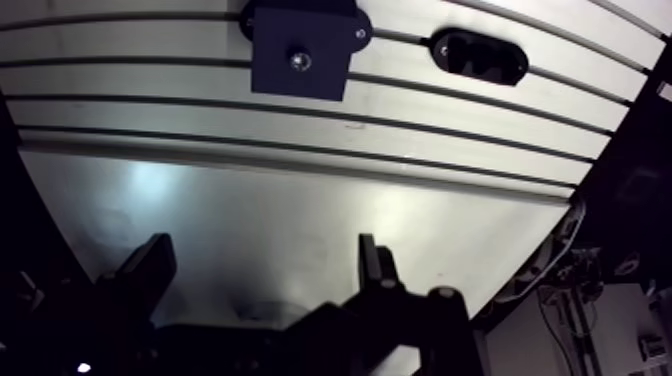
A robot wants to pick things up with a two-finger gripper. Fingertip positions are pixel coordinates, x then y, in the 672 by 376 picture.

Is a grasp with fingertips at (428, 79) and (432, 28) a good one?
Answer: No

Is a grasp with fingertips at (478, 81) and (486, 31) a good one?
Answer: Yes

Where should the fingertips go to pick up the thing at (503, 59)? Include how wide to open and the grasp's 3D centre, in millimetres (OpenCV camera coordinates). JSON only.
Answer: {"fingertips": [[476, 89], [491, 21]], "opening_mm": 76, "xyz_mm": [145, -135, 327]}

